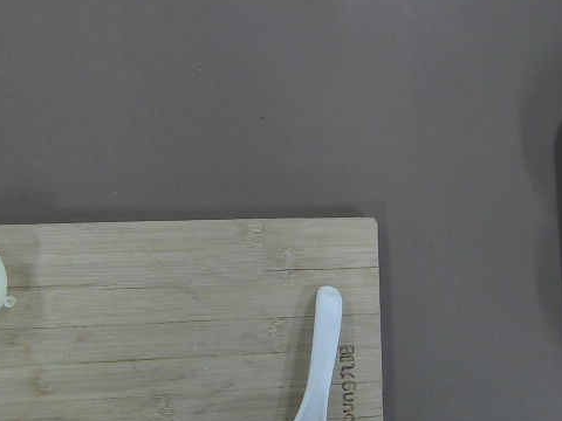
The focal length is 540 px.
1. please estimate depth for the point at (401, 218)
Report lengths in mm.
That's 392 mm.
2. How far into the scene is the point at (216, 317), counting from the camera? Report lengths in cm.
The depth is 35 cm.
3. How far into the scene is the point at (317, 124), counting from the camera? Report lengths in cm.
Maybe 38 cm.
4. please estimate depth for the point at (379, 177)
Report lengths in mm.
Maybe 390 mm.
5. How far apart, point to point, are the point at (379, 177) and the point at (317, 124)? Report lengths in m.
They're about 0.06 m apart.
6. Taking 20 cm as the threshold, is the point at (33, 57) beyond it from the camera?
Yes
